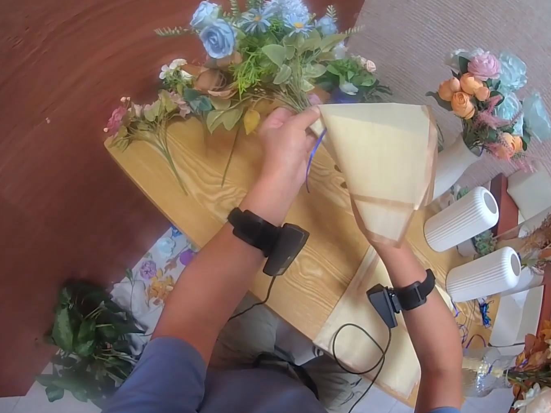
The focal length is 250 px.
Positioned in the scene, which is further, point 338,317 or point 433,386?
point 338,317

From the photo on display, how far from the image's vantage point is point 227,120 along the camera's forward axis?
1.105ft

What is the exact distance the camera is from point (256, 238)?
1.008 feet

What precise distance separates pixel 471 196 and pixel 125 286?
134.3 cm

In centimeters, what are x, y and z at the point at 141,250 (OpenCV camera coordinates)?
(-64.1, 20.3, 106.9)

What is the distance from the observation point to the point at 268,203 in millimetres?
310

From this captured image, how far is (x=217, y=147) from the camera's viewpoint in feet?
1.83

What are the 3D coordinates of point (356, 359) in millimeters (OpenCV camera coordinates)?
(159, 299, 407)

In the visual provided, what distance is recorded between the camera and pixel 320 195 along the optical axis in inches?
21.84

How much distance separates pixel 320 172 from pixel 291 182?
27.7 cm

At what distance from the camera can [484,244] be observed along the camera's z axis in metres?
0.49

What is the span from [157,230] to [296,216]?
2.764 feet

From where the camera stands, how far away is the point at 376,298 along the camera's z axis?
32.8 cm

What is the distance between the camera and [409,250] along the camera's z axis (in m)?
0.32

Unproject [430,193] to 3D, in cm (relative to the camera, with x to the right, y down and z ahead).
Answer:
(16.8, -1.6, 23.7)

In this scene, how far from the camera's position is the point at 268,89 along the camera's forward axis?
33.0 centimetres

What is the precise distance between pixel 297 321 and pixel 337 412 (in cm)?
30.5

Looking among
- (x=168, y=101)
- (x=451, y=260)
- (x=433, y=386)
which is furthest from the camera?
(x=451, y=260)

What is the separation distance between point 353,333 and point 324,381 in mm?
201

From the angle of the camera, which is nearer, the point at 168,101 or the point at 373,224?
the point at 373,224

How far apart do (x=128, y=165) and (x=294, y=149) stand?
434mm

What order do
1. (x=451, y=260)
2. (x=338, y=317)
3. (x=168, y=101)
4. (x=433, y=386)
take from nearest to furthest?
1. (x=433, y=386)
2. (x=338, y=317)
3. (x=168, y=101)
4. (x=451, y=260)

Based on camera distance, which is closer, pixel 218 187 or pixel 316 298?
pixel 316 298
